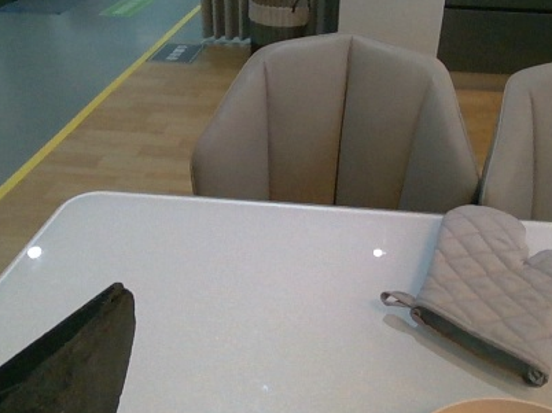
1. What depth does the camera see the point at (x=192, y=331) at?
I'd estimate 57.9 centimetres.
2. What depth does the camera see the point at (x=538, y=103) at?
I'd estimate 84.4 centimetres.
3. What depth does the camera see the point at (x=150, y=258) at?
I'd estimate 69.0 centimetres.
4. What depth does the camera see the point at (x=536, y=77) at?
I'd estimate 84.9 centimetres.
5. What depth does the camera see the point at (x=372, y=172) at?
I'd estimate 92.4 centimetres.
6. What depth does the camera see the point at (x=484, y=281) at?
I'd estimate 59.2 centimetres.
